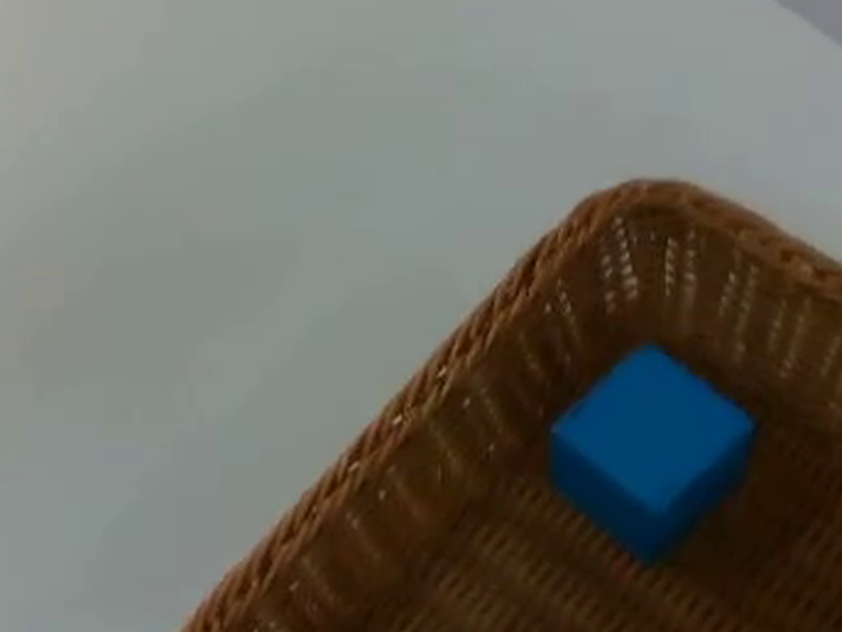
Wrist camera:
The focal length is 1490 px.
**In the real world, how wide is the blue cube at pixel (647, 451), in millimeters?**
64 mm

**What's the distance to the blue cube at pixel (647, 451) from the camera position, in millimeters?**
519 mm

